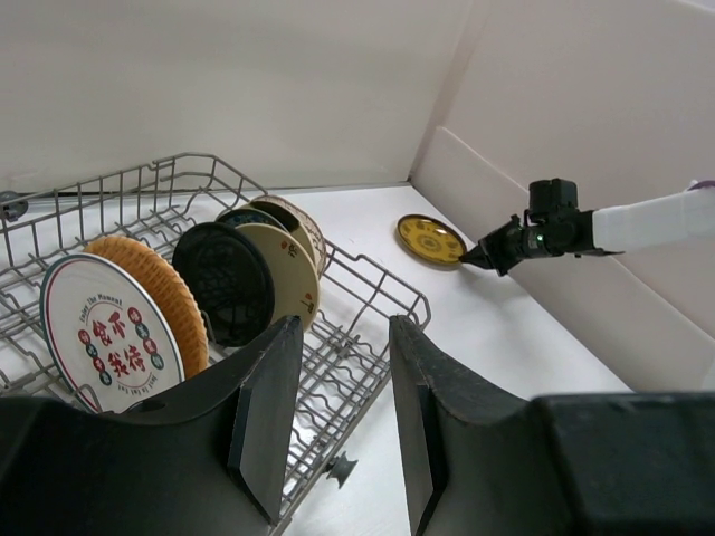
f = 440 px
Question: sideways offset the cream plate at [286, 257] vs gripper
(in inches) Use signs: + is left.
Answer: 3.1

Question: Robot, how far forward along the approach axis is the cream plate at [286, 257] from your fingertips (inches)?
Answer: 10.0

